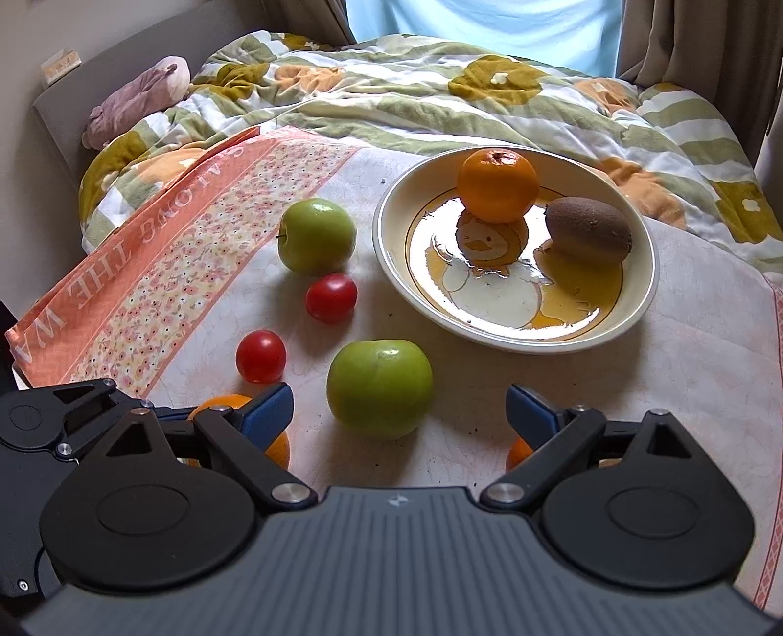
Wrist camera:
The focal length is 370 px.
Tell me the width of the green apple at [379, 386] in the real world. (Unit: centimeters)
5.1
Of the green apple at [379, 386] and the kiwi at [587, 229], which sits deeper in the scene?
kiwi
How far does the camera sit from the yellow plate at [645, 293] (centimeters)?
18.2
